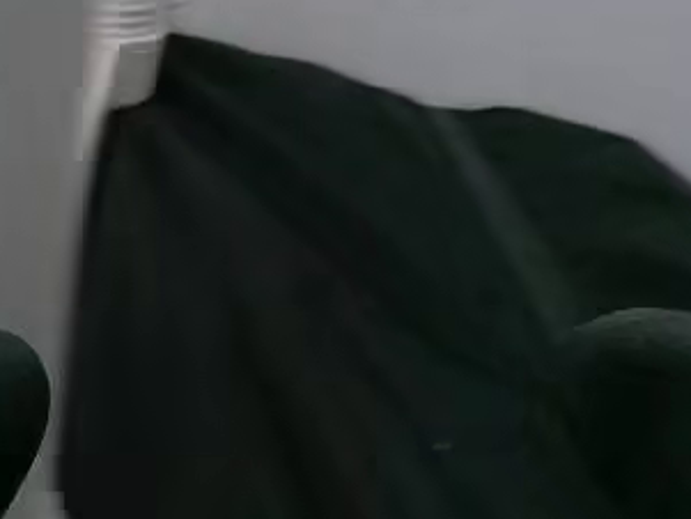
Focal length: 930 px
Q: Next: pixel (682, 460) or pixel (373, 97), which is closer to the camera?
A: Pixel (682, 460).
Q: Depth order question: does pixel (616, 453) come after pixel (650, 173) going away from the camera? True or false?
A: False.
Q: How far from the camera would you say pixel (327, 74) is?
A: 509mm.
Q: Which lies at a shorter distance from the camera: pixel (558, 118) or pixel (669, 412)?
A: Pixel (669, 412).
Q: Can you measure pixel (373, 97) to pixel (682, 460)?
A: 442mm.
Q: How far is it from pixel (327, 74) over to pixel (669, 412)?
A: 442mm.
